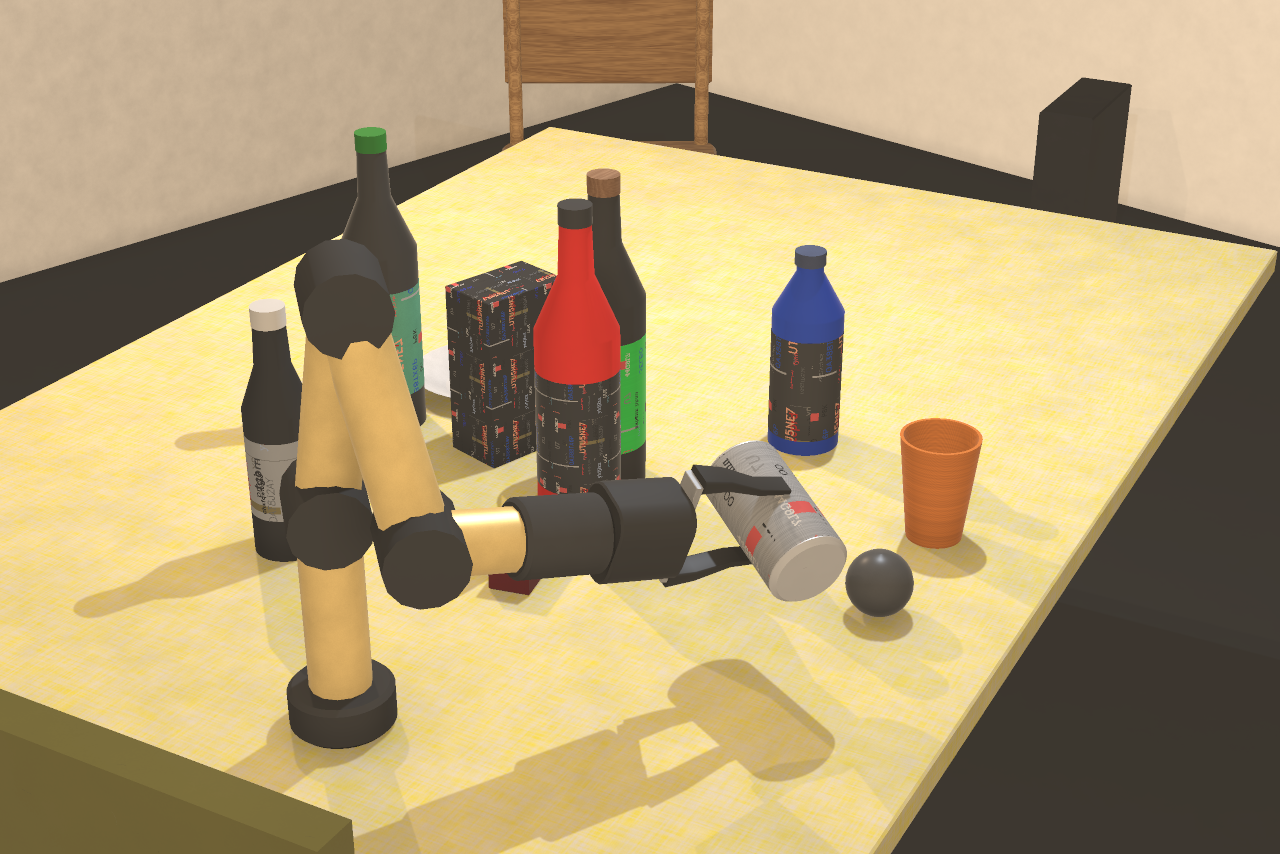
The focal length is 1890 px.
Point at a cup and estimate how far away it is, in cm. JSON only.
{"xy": [938, 479], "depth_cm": 164.0}
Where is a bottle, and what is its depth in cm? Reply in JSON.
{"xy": [576, 367], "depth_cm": 162.6}
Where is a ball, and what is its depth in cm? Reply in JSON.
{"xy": [879, 582], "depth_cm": 154.4}
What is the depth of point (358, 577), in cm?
137.7
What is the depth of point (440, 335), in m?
2.10
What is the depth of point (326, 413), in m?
1.31
